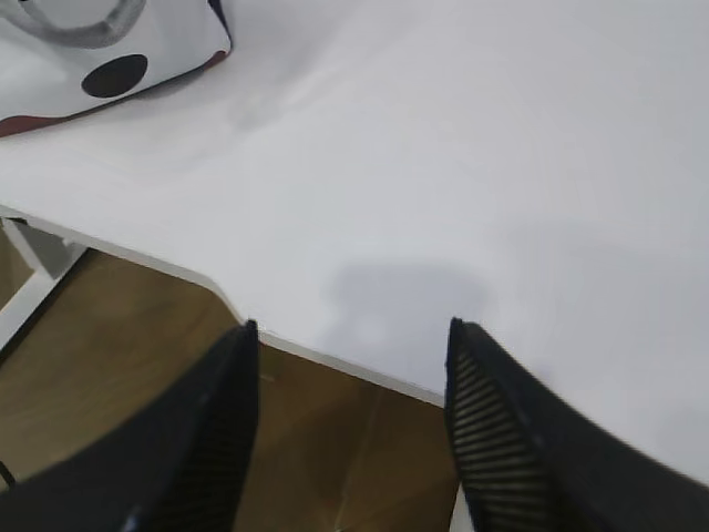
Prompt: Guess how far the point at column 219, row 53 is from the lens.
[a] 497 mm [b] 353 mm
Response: [a]

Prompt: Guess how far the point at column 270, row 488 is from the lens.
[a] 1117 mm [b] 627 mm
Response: [a]

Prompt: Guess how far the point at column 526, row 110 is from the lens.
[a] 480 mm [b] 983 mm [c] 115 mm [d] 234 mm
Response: [a]

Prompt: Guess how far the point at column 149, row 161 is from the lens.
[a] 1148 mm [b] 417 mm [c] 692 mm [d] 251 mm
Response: [b]

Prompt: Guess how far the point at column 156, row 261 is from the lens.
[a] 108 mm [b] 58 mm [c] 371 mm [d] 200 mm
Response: [c]

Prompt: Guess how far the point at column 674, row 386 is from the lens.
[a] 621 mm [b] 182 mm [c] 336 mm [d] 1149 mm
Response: [c]

